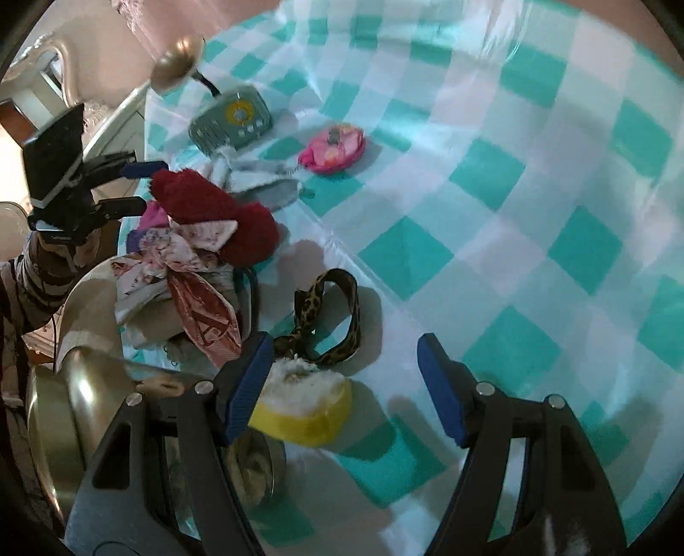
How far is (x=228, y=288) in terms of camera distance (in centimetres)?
20.4

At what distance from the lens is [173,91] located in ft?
1.101

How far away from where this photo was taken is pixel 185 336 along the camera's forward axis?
0.200m

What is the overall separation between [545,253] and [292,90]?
0.397 m

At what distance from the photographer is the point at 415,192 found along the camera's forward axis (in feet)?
0.712

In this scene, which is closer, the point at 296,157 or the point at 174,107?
the point at 296,157

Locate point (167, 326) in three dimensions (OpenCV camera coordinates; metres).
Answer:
(-0.147, 0.049, 0.177)

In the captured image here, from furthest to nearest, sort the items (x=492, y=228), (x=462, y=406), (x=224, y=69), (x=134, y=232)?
(x=224, y=69) → (x=134, y=232) → (x=492, y=228) → (x=462, y=406)

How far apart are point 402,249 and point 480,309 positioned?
0.073 meters

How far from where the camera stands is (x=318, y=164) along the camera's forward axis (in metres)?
0.249

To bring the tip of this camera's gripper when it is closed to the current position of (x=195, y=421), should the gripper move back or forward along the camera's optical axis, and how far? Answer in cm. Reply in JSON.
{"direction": "back", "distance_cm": 7.3}

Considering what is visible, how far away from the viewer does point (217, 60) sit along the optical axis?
330 millimetres

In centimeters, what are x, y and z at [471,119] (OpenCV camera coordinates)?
(11.8, -13.9, 19.8)

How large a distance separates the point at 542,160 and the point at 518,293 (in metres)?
0.117

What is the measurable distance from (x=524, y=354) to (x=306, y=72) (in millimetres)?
451

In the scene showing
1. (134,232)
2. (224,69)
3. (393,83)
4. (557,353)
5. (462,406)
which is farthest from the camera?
(224,69)

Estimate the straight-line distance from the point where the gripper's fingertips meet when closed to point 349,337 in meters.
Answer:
0.037

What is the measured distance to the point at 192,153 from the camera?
38.8 cm

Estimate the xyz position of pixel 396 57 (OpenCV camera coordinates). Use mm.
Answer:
(59, -243, 228)

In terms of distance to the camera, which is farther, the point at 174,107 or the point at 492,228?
the point at 174,107

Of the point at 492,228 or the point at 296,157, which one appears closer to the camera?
the point at 492,228

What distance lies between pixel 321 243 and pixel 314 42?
354mm

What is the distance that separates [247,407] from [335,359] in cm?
9.3

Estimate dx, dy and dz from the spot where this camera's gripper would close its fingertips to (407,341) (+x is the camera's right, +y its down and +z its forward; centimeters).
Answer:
(4.0, 1.3, 3.8)

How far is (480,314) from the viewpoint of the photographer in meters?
0.159

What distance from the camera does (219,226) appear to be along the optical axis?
0.172 m

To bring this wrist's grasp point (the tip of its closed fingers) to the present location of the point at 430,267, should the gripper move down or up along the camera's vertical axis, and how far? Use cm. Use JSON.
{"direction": "up", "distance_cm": 3.6}
